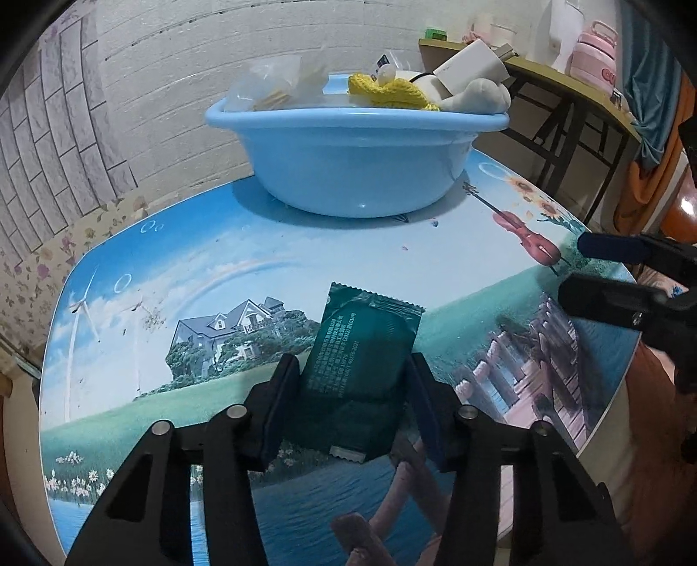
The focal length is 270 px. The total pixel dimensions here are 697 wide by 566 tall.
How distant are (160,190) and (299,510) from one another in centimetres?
79.8

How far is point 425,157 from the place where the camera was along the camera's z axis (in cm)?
14.2

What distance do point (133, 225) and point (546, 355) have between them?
0.393 metres

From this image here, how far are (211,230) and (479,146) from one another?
123.2 centimetres

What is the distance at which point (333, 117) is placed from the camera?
3.97 inches

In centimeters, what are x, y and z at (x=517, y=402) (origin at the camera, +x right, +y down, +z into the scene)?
(8.6, 5.8, 11.0)

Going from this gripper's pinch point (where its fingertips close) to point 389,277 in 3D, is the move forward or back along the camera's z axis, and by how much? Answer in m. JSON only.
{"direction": "forward", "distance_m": 0.034}

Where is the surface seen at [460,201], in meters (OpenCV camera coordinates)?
(0.103, -0.084, 0.225)

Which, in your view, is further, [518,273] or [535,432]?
[518,273]

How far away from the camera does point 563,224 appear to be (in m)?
0.216

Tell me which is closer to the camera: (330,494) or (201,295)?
(330,494)

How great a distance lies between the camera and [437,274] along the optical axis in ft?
0.546

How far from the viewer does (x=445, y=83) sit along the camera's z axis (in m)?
0.126

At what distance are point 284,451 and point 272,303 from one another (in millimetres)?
84

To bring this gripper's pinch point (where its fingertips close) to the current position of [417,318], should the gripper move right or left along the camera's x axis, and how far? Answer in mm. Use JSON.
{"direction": "right", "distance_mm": 34}

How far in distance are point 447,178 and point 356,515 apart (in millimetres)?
212

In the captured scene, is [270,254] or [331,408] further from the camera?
[270,254]

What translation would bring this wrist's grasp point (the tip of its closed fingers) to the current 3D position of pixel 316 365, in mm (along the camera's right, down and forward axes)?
(-15, -1, -13)

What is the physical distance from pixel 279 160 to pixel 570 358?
22.4 cm

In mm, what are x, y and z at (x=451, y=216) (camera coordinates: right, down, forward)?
(85, -64, 209)

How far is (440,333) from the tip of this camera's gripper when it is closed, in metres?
0.051

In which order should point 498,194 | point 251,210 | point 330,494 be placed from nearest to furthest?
point 330,494
point 251,210
point 498,194

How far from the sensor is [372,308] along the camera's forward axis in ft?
0.442

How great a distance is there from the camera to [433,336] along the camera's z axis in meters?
0.137

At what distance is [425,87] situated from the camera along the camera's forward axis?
0.134 m

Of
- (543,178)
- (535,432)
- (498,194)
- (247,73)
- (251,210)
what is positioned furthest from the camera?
(543,178)

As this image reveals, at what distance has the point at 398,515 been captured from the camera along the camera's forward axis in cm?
8.2
